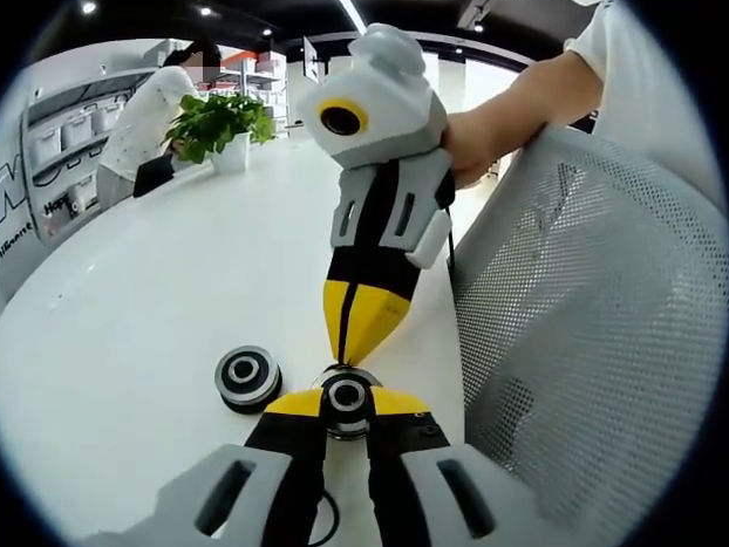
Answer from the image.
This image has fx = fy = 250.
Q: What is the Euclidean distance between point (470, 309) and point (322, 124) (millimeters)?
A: 200 millimeters
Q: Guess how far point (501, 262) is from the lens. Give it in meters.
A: 0.204 meters
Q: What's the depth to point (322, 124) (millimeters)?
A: 119 millimeters
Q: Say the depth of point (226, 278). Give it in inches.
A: 9.1 inches
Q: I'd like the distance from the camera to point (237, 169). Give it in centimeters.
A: 66.7 centimeters
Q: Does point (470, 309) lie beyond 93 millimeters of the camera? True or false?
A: True
